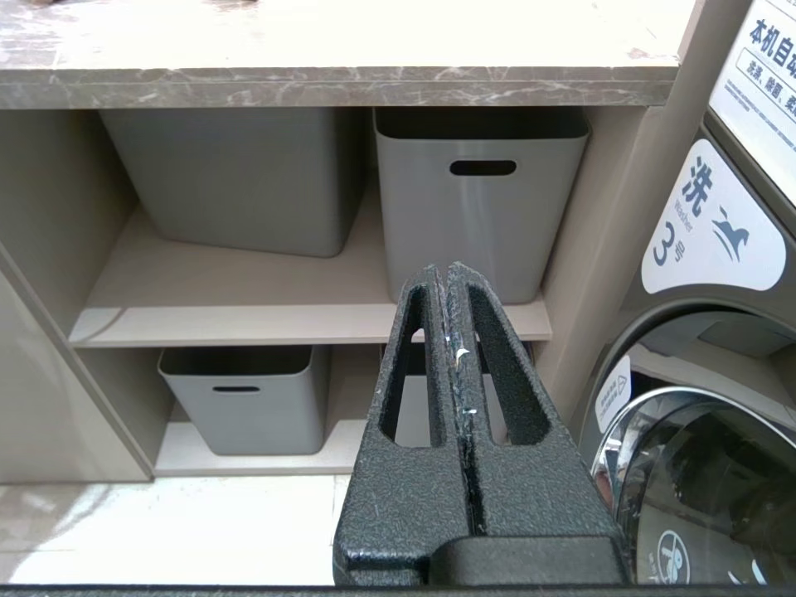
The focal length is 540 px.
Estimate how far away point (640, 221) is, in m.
0.574
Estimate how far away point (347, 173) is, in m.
0.857
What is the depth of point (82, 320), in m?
0.823
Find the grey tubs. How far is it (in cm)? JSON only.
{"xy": [482, 200], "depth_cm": 68.3}
